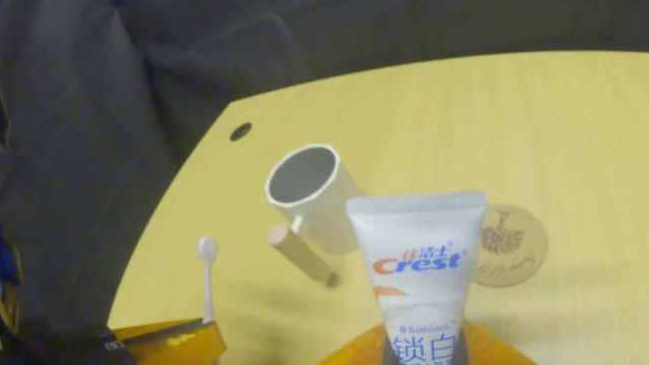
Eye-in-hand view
measured depth of pixel x=215, y=39 - 731 mm
pixel x=333, y=31 camera range - 625 mm
depth at pixel x=413, y=190 - 362 mm
line length pixel x=487, y=352 to pixel x=227, y=19 - 847 mm
pixel x=487, y=352 depth (from camera) - 96 mm
measured depth of pixel x=227, y=19 - 682 mm
